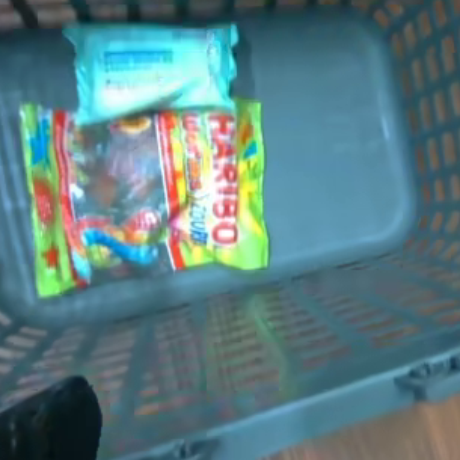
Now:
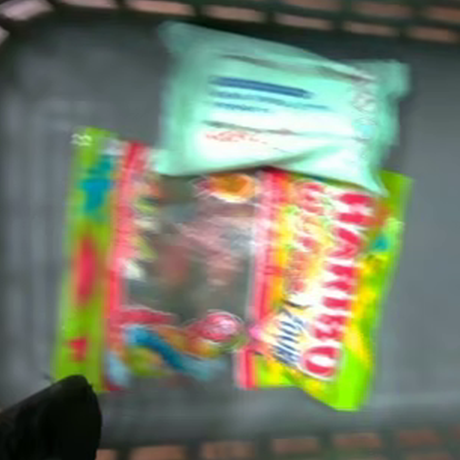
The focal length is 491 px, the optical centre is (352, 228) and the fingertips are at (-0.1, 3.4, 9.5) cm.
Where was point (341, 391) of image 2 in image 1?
[245, 254]
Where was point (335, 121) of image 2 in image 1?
[194, 67]
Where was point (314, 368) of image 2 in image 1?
[221, 240]
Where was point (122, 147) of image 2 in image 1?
[51, 113]
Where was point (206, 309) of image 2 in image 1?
[135, 209]
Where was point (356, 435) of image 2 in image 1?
[266, 288]
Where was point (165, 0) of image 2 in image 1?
[60, 9]
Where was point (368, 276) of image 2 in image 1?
[246, 172]
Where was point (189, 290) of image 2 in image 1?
[120, 199]
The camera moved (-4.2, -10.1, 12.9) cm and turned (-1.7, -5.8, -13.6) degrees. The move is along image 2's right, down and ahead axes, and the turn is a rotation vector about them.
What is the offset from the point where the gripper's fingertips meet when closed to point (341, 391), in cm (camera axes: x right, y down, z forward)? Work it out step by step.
Same point in image 1: (245, 254)
Lens distortion: small
Corrected for the turn = (245, 254) rotated by (1.7, 5.8, 13.6) degrees = (294, 220)
Parallax in y = 220 - 391 = -171 px
Pixels from centre = 220 - 228 = -8 px
Depth = (focal length * move down - pixels from centre * move ahead) / parallax = (491 * (-10.1) - (-8) * 12.9) / (-171) = (-4959.1 - (-103.2)) / (-171) = -4855.9 / (-171) = 28.4 cm
Right of the camera = (x - centre x) * depth / focal length = (341 - 352) * 28.4 / 491 = -0.6 cm
Down from the camera = (y - centre y) * depth / focal length = (391 - 228) * 28.4 / 491 = 9.4 cm
Offset = (right, down, depth) - fingertips = (-0.6, 9.4, 28.4) - (-0.1, 3.4, 9.5) = (-0.5, 6.0, 18.9) cm
Between the fingers? no
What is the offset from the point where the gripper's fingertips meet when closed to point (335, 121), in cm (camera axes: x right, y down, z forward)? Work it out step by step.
Same point in image 1: (194, 67)
Lens distortion: small
Corrected for the turn = (194, 67) rotated by (1.7, 5.8, 13.6) degrees = (288, 28)
Parallax in y = 28 - 121 = -93 px
Pixels from centre = 28 - 228 = -200 px
Depth = (focal length * move down - pixels from centre * move ahead) / parallax = (491 * (-10.1) - (-200) * 12.9) / (-93) = (-4959.1 - (-2580)) / (-93) = -2379.1 / (-93) = 25.6 cm
Right of the camera = (x - centre x) * depth / focal length = (335 - 352) * 25.6 / 491 = -0.9 cm
Down from the camera = (y - centre y) * depth / focal length = (121 - 228) * 25.6 / 491 = -5.6 cm
Offset = (right, down, depth) - fingertips = (-0.9, -5.6, 25.6) - (-0.1, 3.4, 9.5) = (-0.8, -9.0, 16.1) cm
Between the fingers? no
